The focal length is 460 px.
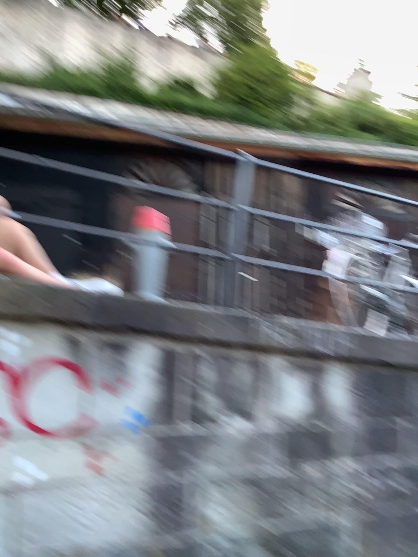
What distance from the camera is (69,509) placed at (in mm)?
2049

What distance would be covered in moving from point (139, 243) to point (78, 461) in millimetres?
1581

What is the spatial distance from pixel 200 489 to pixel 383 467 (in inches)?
46.4

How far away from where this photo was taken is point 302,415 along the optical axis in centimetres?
258

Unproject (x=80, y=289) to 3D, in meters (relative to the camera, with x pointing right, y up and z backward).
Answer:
(-0.59, -0.08, -2.16)

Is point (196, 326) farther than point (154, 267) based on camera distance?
No

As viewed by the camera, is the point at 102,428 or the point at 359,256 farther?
the point at 359,256

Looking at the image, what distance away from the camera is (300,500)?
8.21 ft

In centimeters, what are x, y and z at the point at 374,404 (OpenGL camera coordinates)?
(100, -79, -278)

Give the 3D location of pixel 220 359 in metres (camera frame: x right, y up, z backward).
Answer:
(0.06, -0.45, -2.43)

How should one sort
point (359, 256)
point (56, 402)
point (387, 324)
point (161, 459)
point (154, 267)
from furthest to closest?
point (359, 256) > point (154, 267) > point (387, 324) > point (161, 459) > point (56, 402)

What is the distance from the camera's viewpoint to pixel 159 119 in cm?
262

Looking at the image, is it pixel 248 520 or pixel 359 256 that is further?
pixel 359 256

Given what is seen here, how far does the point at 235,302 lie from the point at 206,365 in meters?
0.45

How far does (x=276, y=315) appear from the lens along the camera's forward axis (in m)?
2.64

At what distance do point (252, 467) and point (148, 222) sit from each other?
1852 millimetres

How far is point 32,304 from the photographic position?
207 cm

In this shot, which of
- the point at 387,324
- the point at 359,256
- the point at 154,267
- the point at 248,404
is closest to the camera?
the point at 248,404

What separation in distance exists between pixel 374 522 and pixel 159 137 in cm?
253

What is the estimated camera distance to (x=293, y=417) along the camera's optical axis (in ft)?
8.40

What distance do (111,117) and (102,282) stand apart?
2.99ft

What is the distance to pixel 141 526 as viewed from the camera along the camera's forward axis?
2.15 m

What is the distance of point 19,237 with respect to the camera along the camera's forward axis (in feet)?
10.1
